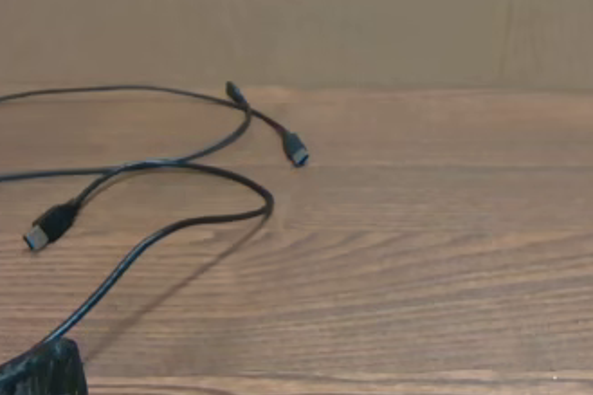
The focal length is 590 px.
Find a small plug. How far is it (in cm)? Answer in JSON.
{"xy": [54, 222], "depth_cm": 39.5}
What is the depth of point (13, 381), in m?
0.077
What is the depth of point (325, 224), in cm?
40.8
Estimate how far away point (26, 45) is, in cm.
58.4
